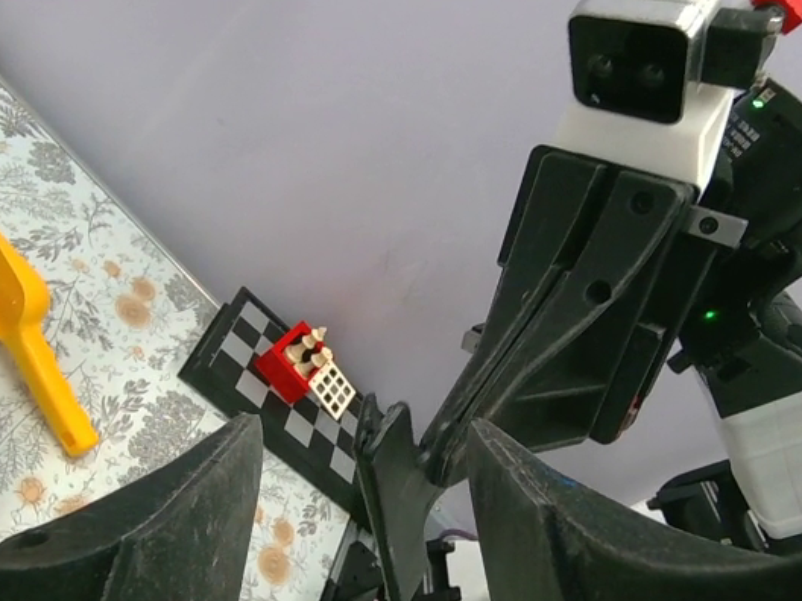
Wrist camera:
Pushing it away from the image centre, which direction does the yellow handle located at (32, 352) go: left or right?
left

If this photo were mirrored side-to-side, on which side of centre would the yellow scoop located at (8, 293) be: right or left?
right

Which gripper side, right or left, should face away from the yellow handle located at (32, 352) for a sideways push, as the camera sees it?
right

